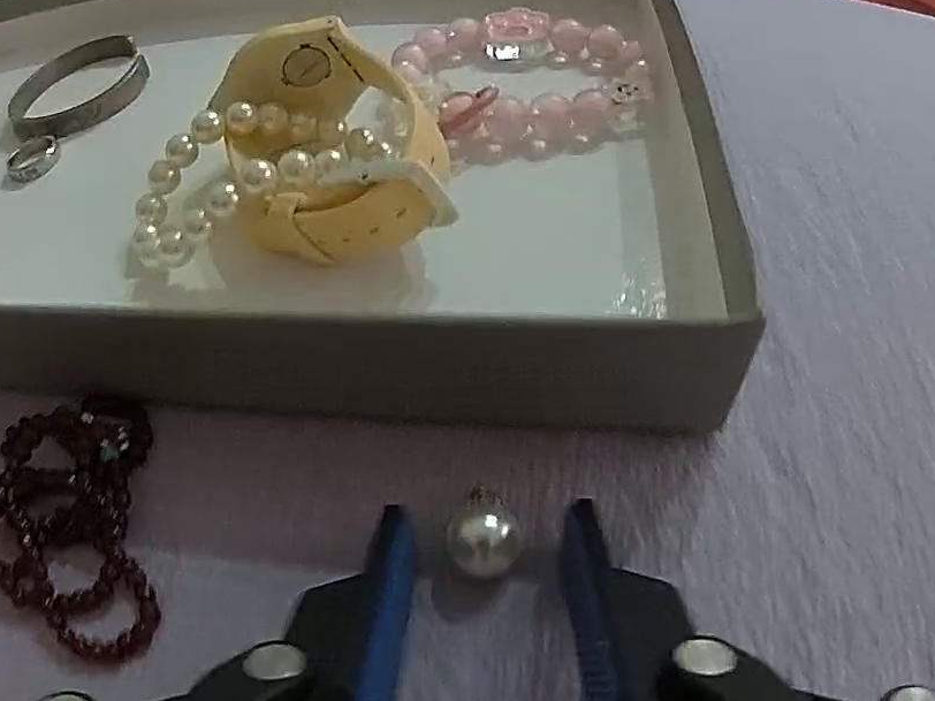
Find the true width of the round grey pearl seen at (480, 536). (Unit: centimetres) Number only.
1.4
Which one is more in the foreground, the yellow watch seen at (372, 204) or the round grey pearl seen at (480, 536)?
round grey pearl
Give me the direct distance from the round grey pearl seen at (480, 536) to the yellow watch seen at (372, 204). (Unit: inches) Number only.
3.0
